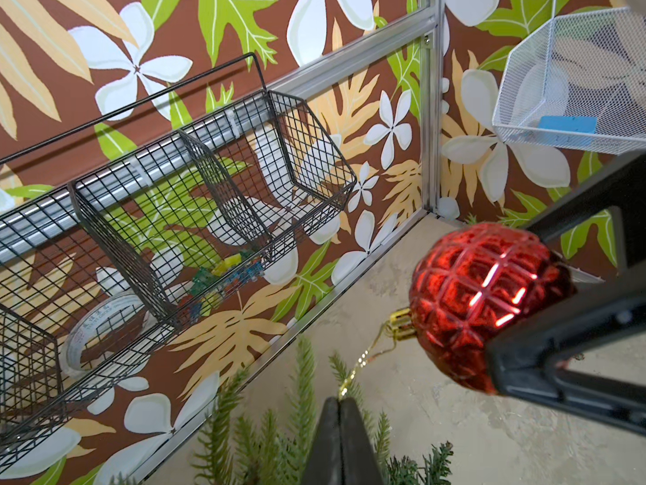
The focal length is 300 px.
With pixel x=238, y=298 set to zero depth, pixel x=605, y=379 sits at -44 centimeters.
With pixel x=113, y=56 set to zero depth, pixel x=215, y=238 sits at 14 centimeters.
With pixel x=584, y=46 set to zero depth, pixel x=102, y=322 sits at -6 centimeters.
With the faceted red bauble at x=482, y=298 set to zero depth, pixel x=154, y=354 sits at 37 centimeters.
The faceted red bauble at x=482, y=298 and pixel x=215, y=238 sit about 41 centimeters from each other.
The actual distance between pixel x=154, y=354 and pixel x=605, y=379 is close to 52 centimeters.
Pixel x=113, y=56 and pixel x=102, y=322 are 25 centimeters apart.
